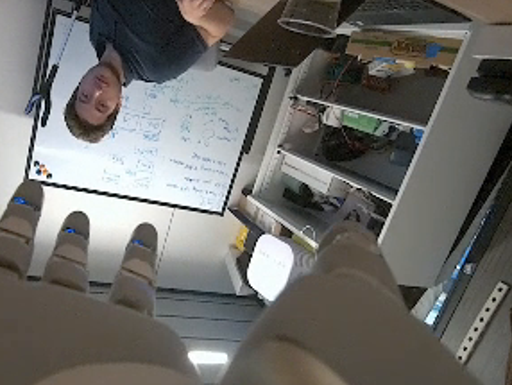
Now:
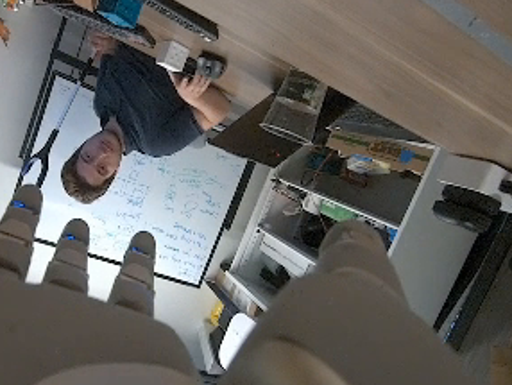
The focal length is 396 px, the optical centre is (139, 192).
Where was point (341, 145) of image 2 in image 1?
[361, 50]
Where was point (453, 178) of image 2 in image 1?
[490, 51]
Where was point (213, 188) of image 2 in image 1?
[230, 113]
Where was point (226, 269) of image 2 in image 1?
[248, 194]
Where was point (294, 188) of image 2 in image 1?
[313, 103]
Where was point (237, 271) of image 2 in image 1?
[259, 194]
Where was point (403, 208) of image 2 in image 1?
[430, 107]
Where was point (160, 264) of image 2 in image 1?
[181, 198]
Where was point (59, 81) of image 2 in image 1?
[58, 17]
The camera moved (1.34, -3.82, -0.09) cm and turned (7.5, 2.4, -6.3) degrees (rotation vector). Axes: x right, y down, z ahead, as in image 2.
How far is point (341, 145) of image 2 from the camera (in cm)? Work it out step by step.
Match in image 1: (361, 50)
Lens distortion: small, but non-square pixels can throw off triangulation
Depth by eye: about 191.1 cm
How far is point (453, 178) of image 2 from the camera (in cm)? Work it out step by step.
Match in image 1: (490, 51)
Lens distortion: small, but non-square pixels can throw off triangulation
Depth by eye: about 64.7 cm
